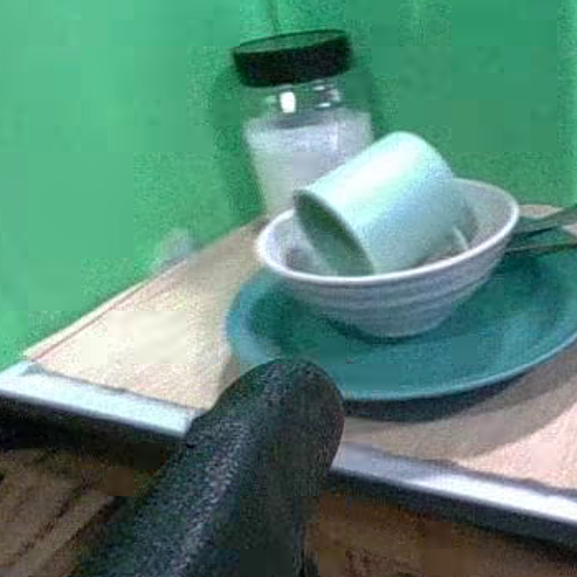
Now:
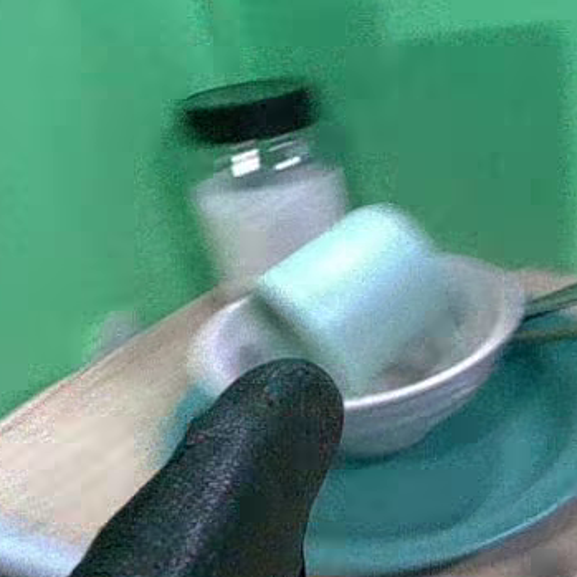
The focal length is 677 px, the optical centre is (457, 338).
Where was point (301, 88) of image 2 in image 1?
[337, 38]
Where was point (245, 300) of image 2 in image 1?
[290, 211]
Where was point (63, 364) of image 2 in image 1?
[133, 275]
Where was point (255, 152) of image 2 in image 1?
[296, 94]
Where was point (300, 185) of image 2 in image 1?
[333, 126]
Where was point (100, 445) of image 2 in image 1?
[168, 334]
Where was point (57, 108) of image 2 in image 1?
[130, 53]
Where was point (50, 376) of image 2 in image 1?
[122, 284]
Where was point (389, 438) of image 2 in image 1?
[409, 318]
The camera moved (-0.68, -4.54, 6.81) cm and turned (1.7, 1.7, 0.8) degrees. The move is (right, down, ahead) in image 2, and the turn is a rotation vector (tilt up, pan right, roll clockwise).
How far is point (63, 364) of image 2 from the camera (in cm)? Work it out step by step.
Match in image 1: (133, 275)
Lens distortion: small
With the camera's turn undone = (133, 275) rotated by (-1.7, -1.7, -0.8) degrees = (108, 299)
Parallax in y = 299 − 364 = -65 px
Pixels from centre = 299 − 338 = -39 px
Depth = (focal length × move down − pixels from centre × move ahead) ÷ parallax = (677 × (-4.54) − (-39) × 6.81) ÷ (-65) = (-3073.58 − (-265.59)) ÷ (-65) = -2807.99 ÷ (-65) = 43.2 cm
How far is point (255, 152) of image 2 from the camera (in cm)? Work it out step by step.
Match in image 1: (296, 94)
Lens distortion: small
With the camera's turn undone = (296, 94) rotated by (-1.7, -1.7, -0.8) degrees = (273, 117)
Parallax in y = 117 − 152 = -35 px
Pixels from centre = 117 − 338 = -221 px
Depth = (focal length × move down − pixels from centre × move ahead) ÷ parallax = (677 × (-4.54) − (-221) × 6.81) ÷ (-35) = (-3073.58 − (-1505.01)) ÷ (-35) = -1568.57 ÷ (-35) = 44.8 cm
